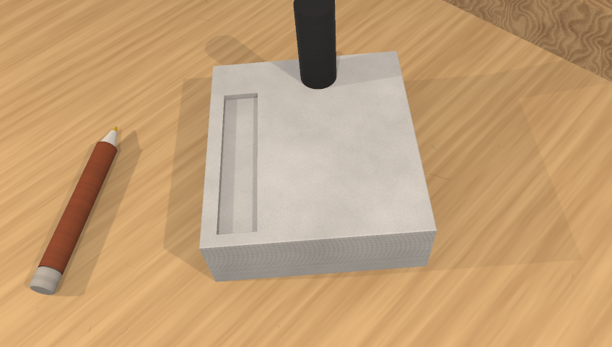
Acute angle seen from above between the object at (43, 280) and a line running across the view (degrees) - 82 deg
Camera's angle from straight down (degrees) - 36 deg
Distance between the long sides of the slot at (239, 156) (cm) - 2.2 cm
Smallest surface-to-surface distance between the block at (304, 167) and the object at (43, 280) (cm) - 7.2 cm
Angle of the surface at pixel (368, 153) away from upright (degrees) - 90 deg
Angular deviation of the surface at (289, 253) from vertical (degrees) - 0 deg
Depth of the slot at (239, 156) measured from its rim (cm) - 0.4 cm
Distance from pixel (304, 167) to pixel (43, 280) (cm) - 16.2 cm
